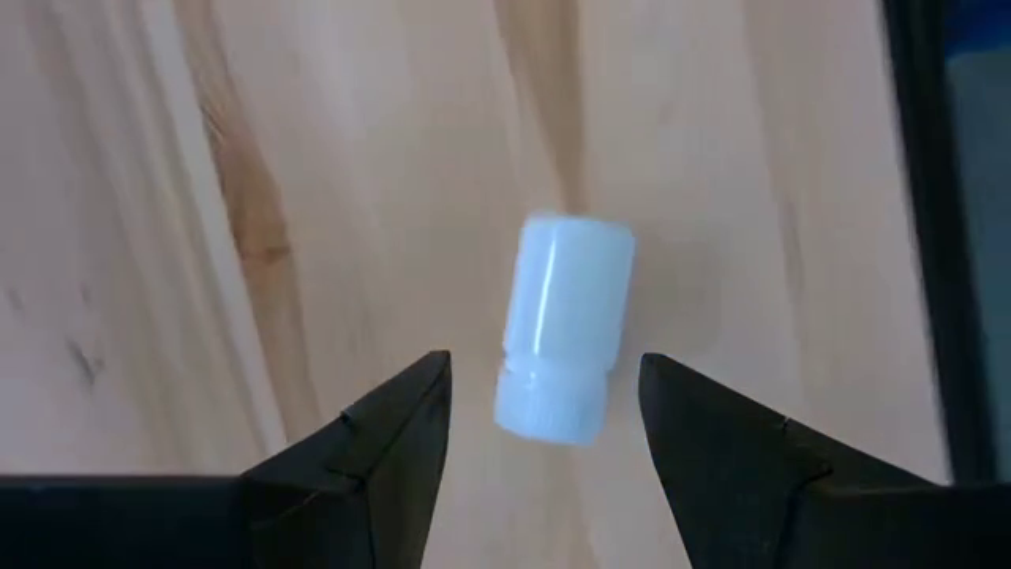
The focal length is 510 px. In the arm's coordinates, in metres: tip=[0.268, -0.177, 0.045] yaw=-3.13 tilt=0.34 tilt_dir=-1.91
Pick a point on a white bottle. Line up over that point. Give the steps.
White bottle: pixel (563, 329)
Spot straight below the gripper: (543, 365)
Offset right in the image: about 0.005 m
Offset up in the image: about 0.008 m
Image right, in the arm's axes = (cos(yaw), sin(yaw)) = (cos(-3.13), sin(-3.13)) = (-1.000, -0.012)
Image up, in the arm's axes = (-sin(yaw), cos(yaw)) = (0.012, -1.000)
Move = offset right * image right + offset up * image up = 0.005 * (-1.000, -0.012) + 0.008 * (0.012, -1.000) = (-0.005, -0.008) m
Target = tip + move = (0.268, -0.177) + (-0.005, -0.008) = (0.263, -0.185) m
Length of the move = sqrt((-0.005)^2 + (-0.008)^2) = 0.009 m
Lined up to begin with (within 0.02 m)? 0.009 < 0.02, so yes
